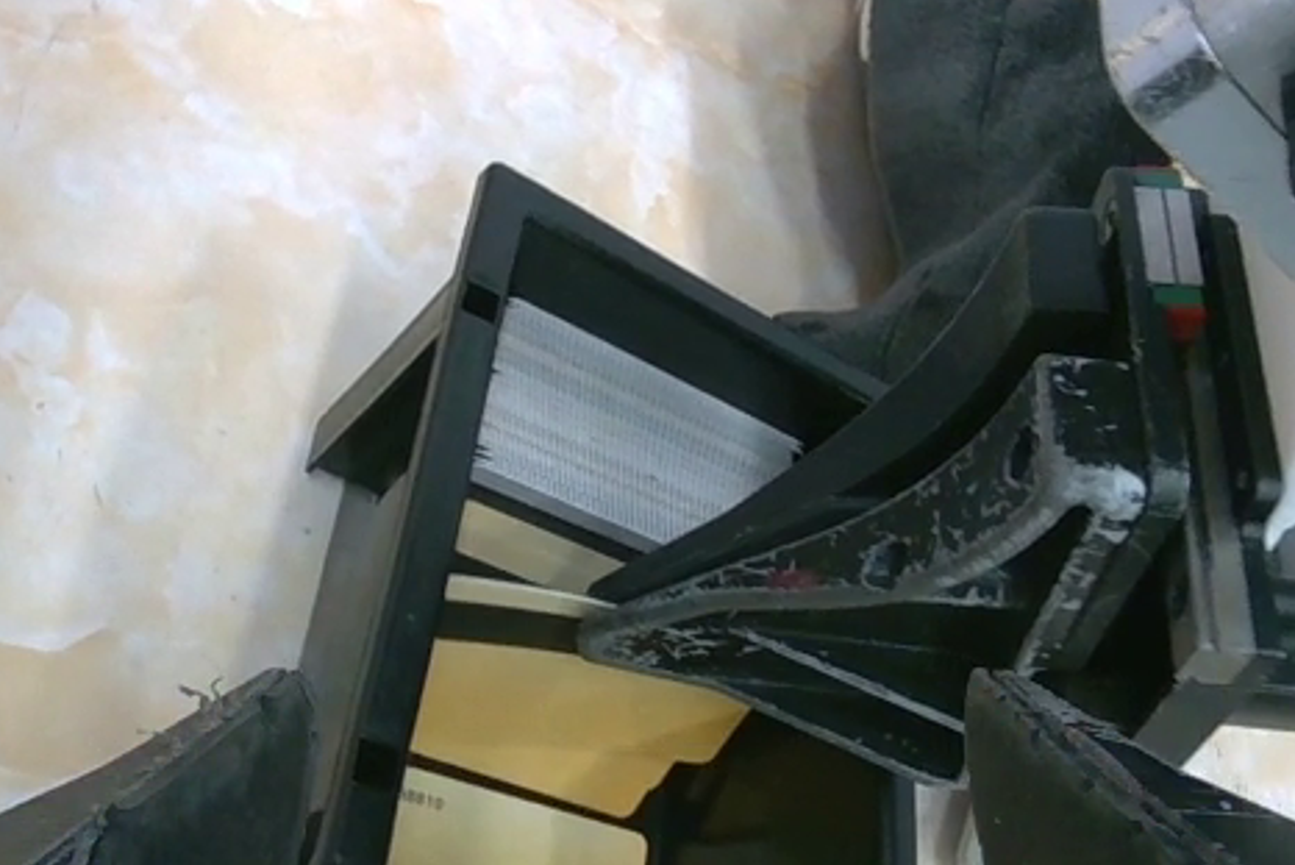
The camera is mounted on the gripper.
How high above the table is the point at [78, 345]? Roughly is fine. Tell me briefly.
It's 0 cm up.

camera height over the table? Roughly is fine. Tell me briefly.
It's 25 cm up.

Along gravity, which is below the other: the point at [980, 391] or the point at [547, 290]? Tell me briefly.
The point at [547, 290] is lower.

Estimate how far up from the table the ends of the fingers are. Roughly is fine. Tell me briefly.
The tips are 13 cm up.

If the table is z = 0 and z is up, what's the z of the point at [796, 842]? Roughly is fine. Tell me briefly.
It's 5 cm up.

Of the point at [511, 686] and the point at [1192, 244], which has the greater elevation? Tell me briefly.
The point at [1192, 244] is higher.

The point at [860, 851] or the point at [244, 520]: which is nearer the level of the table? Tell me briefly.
It's the point at [244, 520].

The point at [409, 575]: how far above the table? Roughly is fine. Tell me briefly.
It's 8 cm up.

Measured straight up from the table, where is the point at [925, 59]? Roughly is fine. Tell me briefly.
Its height is 8 cm.

